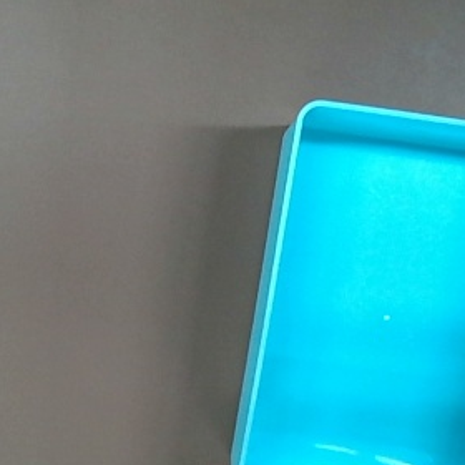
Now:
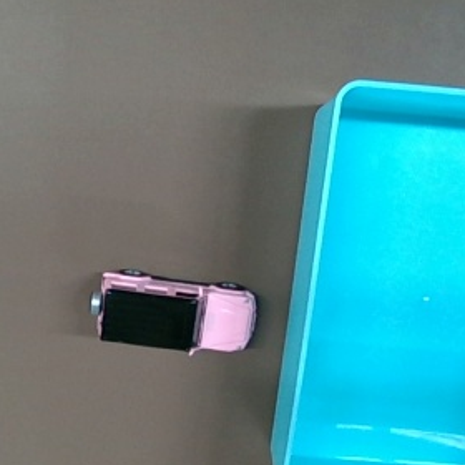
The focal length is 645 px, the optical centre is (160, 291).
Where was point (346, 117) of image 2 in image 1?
[307, 137]
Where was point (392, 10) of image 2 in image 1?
[359, 42]
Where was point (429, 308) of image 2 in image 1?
[389, 328]
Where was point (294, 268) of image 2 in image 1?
[260, 286]
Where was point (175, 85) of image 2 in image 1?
[149, 105]
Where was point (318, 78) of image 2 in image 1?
[286, 104]
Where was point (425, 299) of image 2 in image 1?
[386, 320]
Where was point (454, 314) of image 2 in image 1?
[413, 335]
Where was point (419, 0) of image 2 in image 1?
[384, 34]
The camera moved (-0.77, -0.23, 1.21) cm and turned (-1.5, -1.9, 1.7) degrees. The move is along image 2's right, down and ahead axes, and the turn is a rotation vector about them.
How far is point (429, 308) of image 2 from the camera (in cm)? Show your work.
Same point in image 1: (389, 328)
Lens distortion: small
With the camera's turn undone = (389, 328) rotated by (1.5, 1.9, -1.7) degrees = (414, 304)
Parallax in x = 414 - 429 = -15 px
Pixels from centre = 414 - 160 = 254 px
Depth = (focal length * move right - pixels from centre * move ahead) / parallax = (645 * (-0.77) - 254 * 1.21) / (-15) = (-496.65 - 307.34) / (-15) = -803.99 / (-15) = 53.6 cm
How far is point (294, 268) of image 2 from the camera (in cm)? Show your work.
Same point in image 1: (260, 286)
Lens distortion: small
With the camera's turn undone = (260, 286) rotated by (1.5, 1.9, -1.7) degrees = (282, 266)
Parallax in x = 282 - 294 = -12 px
Pixels from centre = 282 - 160 = 122 px
Depth = (focal length * move right - pixels from centre * move ahead) / parallax = (645 * (-0.77) - 122 * 1.21) / (-12) = (-496.65 - 147.62) / (-12) = -644.27 / (-12) = 53.7 cm
